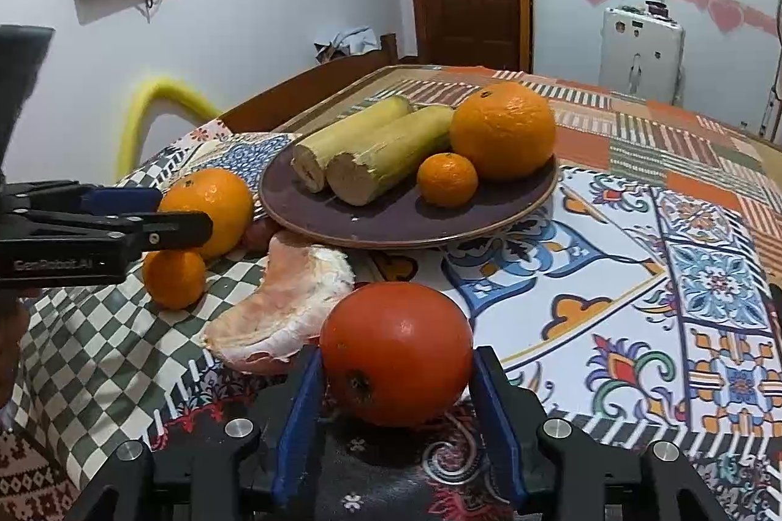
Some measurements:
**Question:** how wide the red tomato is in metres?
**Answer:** 0.046 m

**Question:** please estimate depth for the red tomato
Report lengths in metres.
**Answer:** 0.103 m

